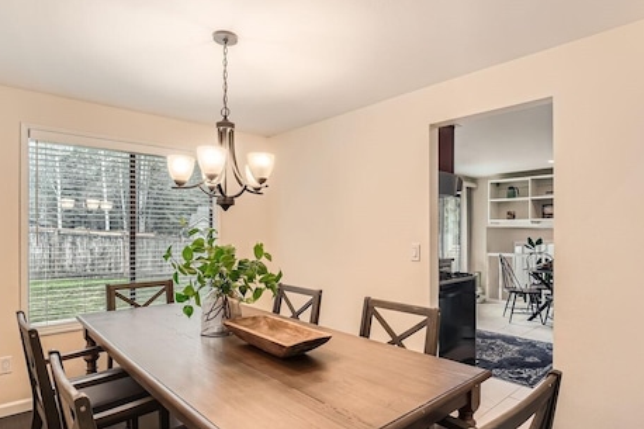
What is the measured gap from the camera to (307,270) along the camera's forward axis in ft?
12.9

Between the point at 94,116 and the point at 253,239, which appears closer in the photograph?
the point at 94,116

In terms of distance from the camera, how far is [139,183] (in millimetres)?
3547

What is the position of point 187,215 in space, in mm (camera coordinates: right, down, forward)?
(-1285, 20, 3868)

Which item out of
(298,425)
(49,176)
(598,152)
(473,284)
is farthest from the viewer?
(473,284)

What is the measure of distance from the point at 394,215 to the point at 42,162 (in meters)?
2.70

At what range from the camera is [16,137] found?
9.56 ft

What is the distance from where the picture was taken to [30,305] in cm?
293

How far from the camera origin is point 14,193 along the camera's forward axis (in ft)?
9.46

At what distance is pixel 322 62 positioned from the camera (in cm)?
256

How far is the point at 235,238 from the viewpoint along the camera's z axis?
4114 mm

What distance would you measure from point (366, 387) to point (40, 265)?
281cm

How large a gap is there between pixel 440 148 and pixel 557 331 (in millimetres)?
1991

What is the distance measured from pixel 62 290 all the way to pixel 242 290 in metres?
1.95

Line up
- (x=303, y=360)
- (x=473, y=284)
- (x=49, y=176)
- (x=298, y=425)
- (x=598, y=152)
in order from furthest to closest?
(x=473, y=284)
(x=49, y=176)
(x=598, y=152)
(x=303, y=360)
(x=298, y=425)

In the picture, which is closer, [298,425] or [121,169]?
[298,425]

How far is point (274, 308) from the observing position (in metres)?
2.81

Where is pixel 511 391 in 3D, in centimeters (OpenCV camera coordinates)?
(152, 143, 325)

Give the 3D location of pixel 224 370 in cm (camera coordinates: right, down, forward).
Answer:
(-38, 60, 153)

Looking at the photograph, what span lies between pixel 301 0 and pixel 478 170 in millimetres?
6317

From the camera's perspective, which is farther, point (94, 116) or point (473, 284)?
point (473, 284)

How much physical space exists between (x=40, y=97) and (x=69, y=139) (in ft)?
1.12

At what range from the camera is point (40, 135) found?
3.03 metres
